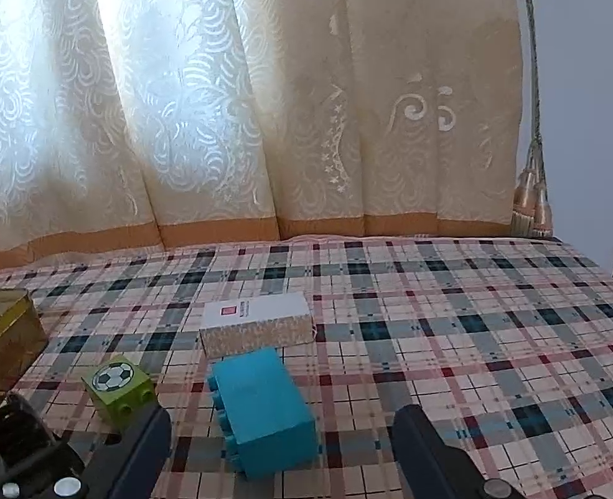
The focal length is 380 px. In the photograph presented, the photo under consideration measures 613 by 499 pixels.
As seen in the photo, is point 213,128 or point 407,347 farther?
point 213,128

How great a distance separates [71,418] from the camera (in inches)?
7.84

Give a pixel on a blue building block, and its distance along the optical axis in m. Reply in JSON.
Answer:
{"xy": [264, 419], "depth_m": 0.167}

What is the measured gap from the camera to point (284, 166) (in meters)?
0.43

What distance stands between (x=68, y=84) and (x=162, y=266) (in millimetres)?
252

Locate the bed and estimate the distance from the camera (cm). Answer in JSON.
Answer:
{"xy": [525, 379], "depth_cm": 22.3}

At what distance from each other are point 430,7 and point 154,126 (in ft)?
1.10

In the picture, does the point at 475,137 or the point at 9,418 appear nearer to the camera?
the point at 9,418

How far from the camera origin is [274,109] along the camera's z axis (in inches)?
16.01

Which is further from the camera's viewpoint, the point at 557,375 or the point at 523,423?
the point at 557,375

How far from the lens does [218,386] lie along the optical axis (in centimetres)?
18.9

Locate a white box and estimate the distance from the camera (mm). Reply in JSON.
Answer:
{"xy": [257, 326], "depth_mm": 255}

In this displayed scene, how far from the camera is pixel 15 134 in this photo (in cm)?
39.8

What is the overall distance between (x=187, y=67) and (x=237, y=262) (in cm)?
22.4

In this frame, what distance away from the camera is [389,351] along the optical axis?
263 mm

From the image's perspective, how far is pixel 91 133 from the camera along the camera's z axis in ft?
1.25

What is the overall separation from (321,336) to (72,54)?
402 millimetres

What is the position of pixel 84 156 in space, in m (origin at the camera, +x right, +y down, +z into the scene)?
(-0.262, -0.121, 0.396)

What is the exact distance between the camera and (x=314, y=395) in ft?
0.73

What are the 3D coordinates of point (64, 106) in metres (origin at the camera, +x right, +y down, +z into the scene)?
(-0.281, -0.184, 0.369)
